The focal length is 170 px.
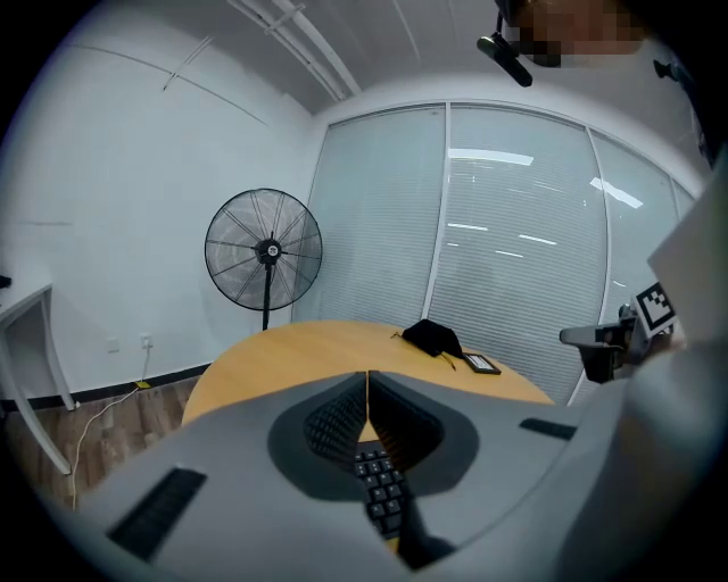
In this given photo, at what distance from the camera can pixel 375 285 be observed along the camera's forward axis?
1075 mm

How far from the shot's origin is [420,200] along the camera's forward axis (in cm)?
93.7

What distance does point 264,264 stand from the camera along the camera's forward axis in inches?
38.93

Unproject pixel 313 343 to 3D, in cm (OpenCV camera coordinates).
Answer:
(-17.1, 17.5, 53.7)

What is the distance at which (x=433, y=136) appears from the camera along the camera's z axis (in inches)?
34.00

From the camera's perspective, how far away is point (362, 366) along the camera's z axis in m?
0.455

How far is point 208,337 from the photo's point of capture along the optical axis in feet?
3.101

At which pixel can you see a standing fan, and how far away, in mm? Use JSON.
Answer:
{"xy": [264, 254], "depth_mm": 958}

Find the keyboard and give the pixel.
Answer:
(381, 492)

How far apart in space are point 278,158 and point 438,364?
5.650 feet

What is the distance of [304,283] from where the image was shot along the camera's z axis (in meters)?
1.139

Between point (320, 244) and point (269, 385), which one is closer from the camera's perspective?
point (269, 385)

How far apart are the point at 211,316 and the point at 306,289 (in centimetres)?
72.1

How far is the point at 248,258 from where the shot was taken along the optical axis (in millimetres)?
909

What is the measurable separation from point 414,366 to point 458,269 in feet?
2.011

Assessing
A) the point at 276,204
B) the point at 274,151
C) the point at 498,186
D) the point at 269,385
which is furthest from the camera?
the point at 274,151

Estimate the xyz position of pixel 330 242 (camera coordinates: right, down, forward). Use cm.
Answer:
(-25.8, -35.5, 122.5)

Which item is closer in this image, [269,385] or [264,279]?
[269,385]

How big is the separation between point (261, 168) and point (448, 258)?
1475 mm
